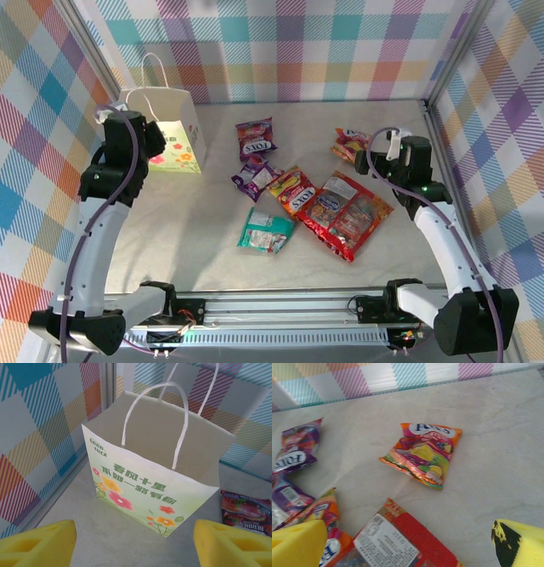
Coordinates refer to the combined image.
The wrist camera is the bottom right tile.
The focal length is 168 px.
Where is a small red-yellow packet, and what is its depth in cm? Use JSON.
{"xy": [423, 454], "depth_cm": 30.1}
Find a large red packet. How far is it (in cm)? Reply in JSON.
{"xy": [395, 541], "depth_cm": 24.9}
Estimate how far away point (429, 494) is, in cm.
32.0
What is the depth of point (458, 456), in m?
0.35
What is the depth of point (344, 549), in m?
0.27
